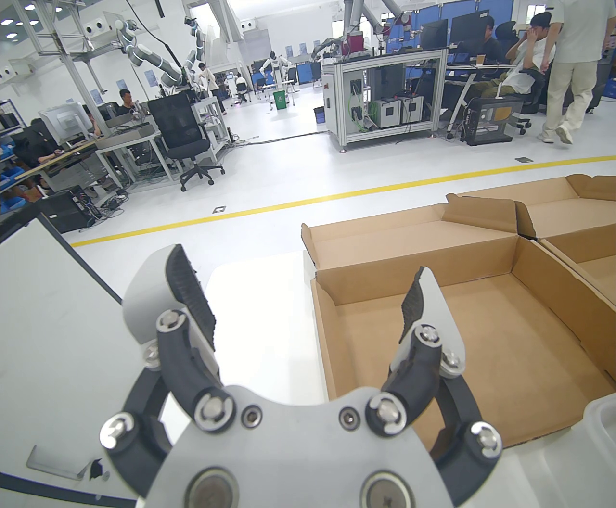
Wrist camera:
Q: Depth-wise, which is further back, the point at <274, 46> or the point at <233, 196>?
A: the point at <274, 46>
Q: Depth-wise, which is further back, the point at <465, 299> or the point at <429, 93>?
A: the point at <429, 93>
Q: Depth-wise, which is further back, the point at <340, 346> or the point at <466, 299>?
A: the point at <466, 299>
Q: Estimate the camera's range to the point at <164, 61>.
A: 2.54 m
